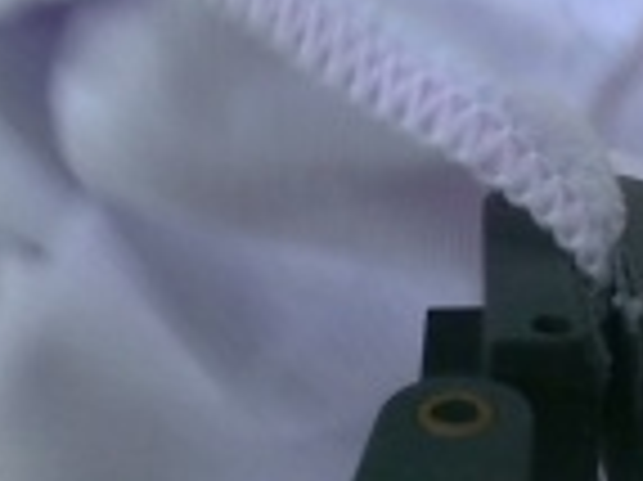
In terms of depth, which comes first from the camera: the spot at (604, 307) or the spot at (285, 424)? The spot at (604, 307), it seems.
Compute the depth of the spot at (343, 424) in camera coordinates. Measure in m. I'd say 0.184 m.
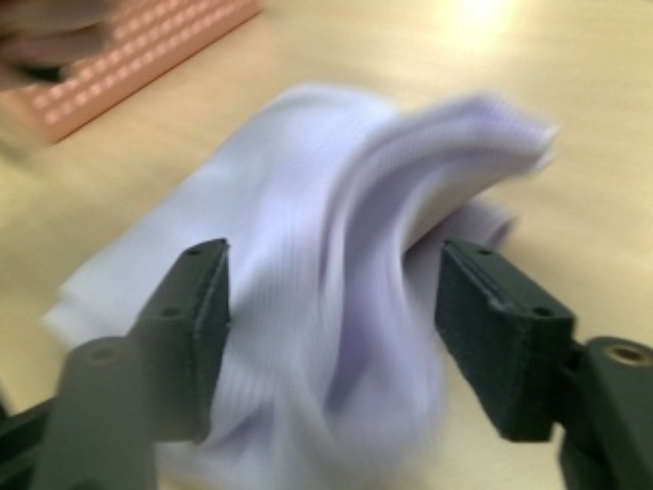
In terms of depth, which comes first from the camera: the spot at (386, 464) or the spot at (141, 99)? The spot at (386, 464), it seems.
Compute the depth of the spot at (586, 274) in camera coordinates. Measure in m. I'd say 0.208 m.
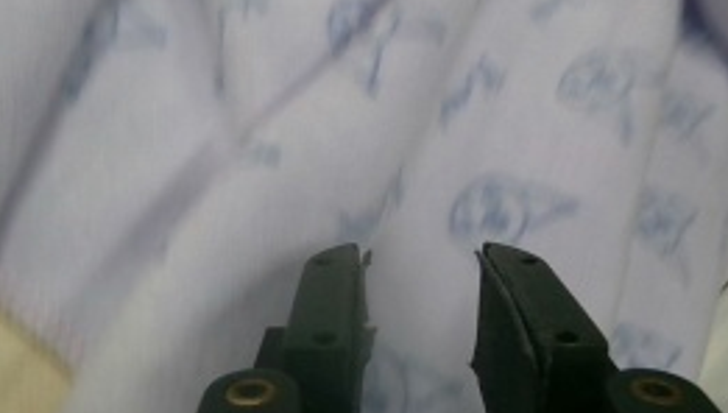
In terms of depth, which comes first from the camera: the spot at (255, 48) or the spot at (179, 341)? The spot at (179, 341), it seems.
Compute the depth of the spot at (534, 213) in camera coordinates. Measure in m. I'd say 0.148 m.
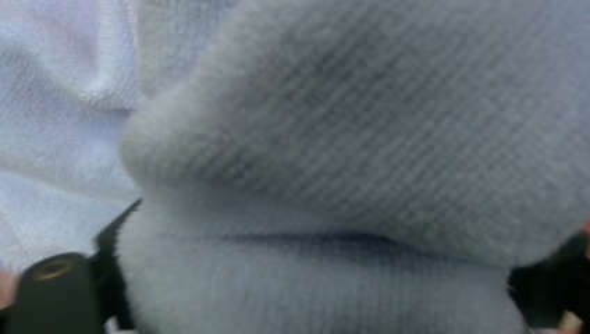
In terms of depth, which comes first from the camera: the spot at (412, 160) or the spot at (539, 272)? The spot at (412, 160), it seems.
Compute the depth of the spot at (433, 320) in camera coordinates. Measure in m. I'd say 0.058 m.
